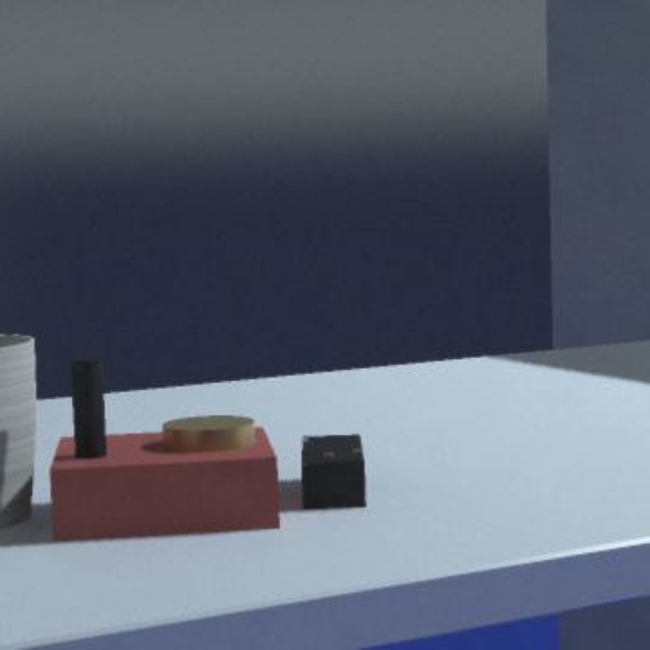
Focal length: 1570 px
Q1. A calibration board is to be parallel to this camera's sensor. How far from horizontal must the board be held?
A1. ~84 degrees

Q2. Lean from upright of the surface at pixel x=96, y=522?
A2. ~0 degrees

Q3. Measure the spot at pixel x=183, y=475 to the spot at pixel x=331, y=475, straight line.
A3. ~0.09 metres

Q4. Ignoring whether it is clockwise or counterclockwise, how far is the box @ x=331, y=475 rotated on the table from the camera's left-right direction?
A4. ~90 degrees

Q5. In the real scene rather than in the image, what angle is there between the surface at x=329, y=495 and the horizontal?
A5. ~90 degrees

